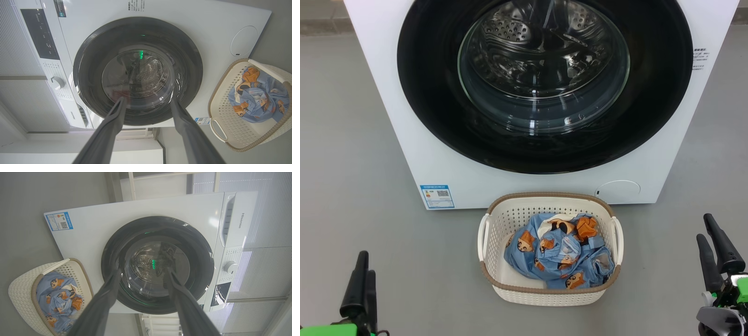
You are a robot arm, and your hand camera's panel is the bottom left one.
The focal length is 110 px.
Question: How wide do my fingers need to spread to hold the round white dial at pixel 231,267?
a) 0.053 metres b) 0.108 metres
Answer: a

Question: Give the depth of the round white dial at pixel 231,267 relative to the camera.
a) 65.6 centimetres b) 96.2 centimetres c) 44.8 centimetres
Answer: c

